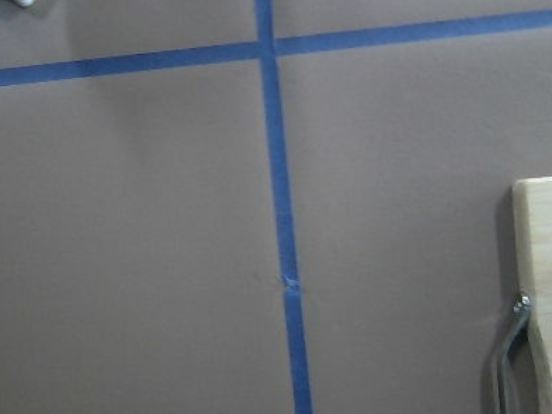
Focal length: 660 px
What is the depth value of the surface at column 468, row 91, in millimeters? Tell me briefly. -> It's 382 mm away.
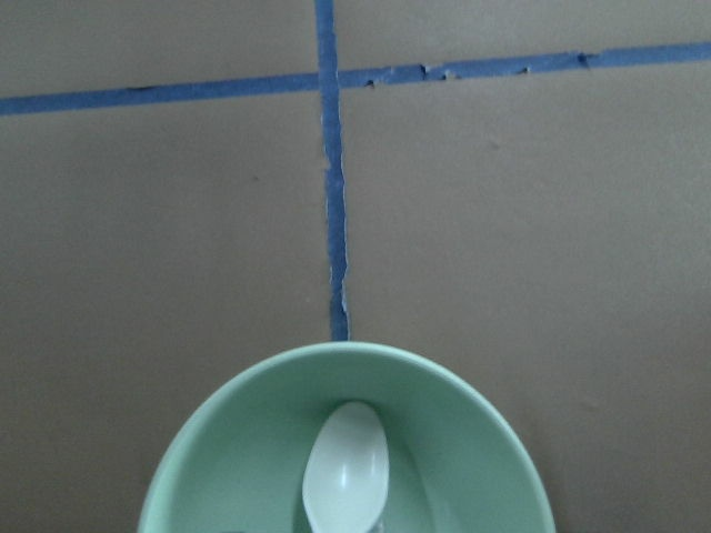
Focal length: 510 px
What is the depth value of the surface at column 201, row 92, in millimeters? Tell me briefly. -> It's 262 mm away.
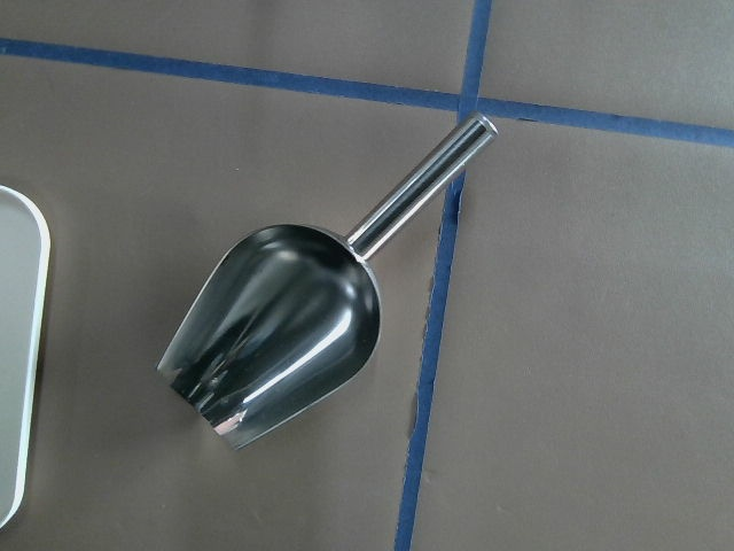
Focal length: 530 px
What is the depth value of the surface at column 103, row 310, in millimeters? Tell me briefly. -> It's 336 mm away.
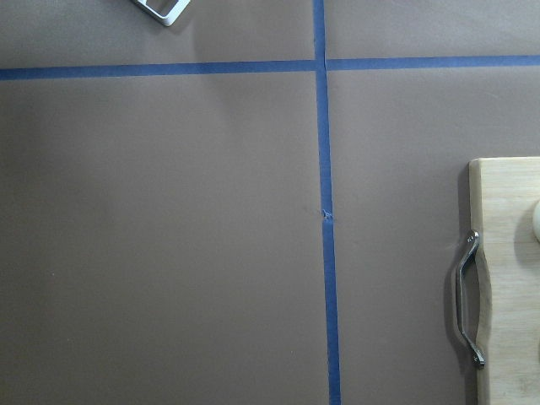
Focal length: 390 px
What is the depth value of the surface at column 200, row 50, in millimeters? Tell me briefly. -> It's 344 mm away.
